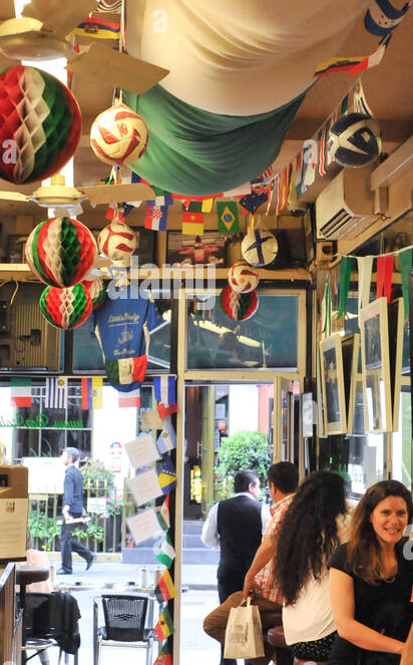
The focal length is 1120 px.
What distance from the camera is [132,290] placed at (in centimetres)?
903

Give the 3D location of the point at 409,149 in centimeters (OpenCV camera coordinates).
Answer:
(114, -103, 633)

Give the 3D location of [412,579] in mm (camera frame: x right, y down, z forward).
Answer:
(856, 1027, 4693)

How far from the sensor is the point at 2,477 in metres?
5.90

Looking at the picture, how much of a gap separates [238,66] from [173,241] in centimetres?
582

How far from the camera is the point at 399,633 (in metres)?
4.48

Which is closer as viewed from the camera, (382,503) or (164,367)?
(382,503)

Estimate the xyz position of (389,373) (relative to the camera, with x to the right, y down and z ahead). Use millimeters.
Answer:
(1027, 231, 6329)

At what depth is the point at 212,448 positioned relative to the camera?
9199mm

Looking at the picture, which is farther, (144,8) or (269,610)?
(269,610)

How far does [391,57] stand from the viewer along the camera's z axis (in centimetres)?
535

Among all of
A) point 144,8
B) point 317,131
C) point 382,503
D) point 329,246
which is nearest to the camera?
point 144,8

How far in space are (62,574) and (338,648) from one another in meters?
4.79

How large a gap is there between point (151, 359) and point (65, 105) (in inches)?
242

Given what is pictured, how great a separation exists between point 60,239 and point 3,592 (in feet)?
6.42

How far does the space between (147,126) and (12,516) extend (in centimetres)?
209

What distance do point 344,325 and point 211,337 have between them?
1.79 metres

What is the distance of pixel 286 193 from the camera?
651cm

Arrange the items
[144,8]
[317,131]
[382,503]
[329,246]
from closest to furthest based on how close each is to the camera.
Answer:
[144,8] < [382,503] < [317,131] < [329,246]

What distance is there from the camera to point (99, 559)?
9101 millimetres

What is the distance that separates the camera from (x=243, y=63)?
3361mm

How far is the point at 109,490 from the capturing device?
30.1 feet

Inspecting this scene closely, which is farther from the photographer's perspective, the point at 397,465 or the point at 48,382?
the point at 48,382
